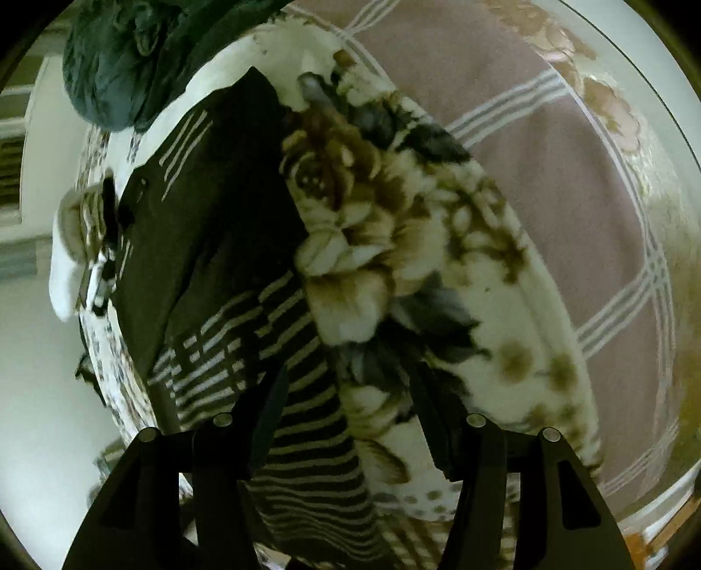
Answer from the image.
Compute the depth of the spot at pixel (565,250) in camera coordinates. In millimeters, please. around 147 millimeters
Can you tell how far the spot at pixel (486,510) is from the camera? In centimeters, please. around 4.2 centimeters
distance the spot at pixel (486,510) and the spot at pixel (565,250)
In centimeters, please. around 18.4 centimeters
